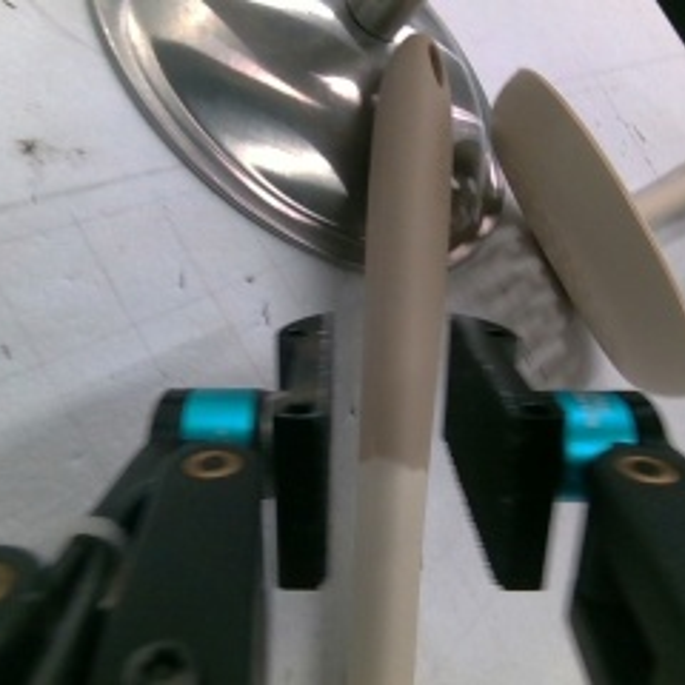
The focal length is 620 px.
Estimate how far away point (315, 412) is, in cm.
7.5
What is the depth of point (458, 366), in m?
0.102
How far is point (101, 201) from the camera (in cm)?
12.8
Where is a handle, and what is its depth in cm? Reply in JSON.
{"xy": [412, 138], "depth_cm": 13.7}
